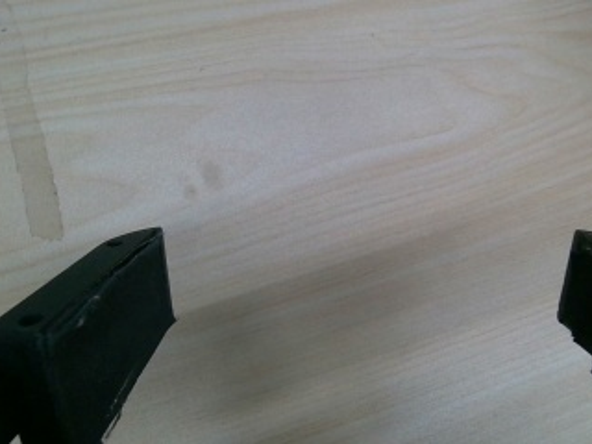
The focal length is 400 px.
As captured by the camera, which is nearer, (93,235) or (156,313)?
(156,313)

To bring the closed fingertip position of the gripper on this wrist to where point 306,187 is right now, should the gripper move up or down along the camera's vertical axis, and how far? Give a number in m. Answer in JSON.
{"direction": "up", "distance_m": 0.019}

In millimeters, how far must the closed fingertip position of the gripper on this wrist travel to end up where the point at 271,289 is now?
36

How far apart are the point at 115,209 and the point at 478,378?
13.1cm

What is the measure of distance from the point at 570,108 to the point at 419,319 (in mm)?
106

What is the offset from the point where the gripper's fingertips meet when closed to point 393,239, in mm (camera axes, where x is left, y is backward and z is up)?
(-15, -25, 1)

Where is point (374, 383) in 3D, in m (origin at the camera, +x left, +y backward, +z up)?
(-0.025, -0.127, -0.052)

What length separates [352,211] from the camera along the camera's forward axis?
139 mm

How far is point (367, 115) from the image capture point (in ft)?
0.480

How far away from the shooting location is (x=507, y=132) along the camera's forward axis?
14.8 centimetres

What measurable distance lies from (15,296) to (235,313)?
6.5 cm

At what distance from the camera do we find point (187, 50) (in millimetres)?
147

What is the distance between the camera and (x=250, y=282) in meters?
0.131

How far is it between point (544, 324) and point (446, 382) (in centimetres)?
4.1

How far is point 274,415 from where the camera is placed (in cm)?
12.4

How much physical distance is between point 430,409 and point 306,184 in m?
0.085

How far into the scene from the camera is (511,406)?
12.8cm

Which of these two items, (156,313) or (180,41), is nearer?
(156,313)

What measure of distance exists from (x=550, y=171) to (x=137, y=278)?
0.482 ft

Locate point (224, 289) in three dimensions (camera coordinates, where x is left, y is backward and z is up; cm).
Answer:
(2.2, -13.1, -2.2)

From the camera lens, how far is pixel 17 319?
0.061 m

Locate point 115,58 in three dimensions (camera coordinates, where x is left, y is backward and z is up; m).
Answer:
(0.063, -0.145, 0.057)

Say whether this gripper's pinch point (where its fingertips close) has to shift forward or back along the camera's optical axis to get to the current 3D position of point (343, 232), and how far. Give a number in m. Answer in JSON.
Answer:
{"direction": "forward", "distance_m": 0.024}

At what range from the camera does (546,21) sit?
0.525ft
